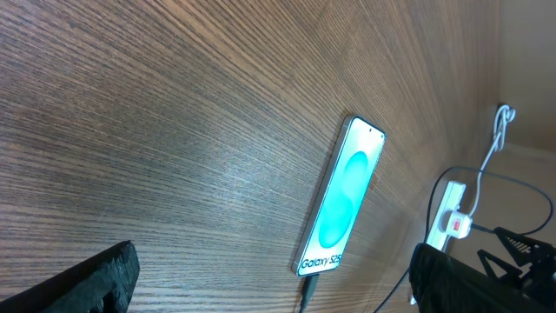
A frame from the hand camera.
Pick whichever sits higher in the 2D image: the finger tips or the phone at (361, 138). the phone at (361, 138)
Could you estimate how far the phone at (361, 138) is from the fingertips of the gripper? 17.7 centimeters
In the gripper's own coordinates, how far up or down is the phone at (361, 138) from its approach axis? down 2.2 centimeters
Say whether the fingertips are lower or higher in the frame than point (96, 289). higher
